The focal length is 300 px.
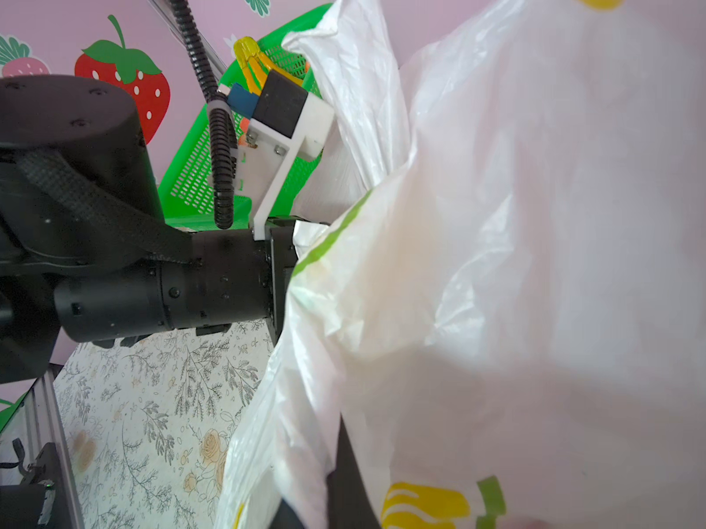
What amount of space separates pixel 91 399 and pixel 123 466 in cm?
16.9

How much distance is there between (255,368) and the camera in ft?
1.09

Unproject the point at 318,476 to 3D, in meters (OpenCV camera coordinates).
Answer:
(-0.008, 0.044, 0.066)

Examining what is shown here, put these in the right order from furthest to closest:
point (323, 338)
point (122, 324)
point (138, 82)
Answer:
point (138, 82) → point (122, 324) → point (323, 338)

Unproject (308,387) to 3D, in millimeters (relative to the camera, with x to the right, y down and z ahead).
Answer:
(-12, 31, 79)

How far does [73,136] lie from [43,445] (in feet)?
2.15

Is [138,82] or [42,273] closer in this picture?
[42,273]

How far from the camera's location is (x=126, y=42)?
556 mm

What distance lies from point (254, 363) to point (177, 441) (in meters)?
0.13

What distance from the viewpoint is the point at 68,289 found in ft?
0.42

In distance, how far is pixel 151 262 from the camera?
142 mm

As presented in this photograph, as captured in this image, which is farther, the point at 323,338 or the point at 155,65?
the point at 155,65

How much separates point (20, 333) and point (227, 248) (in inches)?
3.77

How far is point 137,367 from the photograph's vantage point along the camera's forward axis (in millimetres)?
434

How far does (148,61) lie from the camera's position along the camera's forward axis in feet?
1.94

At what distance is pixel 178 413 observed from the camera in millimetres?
357

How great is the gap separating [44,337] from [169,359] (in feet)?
1.02

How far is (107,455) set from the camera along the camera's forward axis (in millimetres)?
381

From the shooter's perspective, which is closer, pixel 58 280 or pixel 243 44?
pixel 58 280

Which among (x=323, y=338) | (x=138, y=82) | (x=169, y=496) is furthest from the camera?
(x=138, y=82)

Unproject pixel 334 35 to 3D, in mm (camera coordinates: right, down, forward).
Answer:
(-10, -113, 153)

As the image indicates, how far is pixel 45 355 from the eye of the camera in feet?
0.44

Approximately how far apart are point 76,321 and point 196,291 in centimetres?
5.6
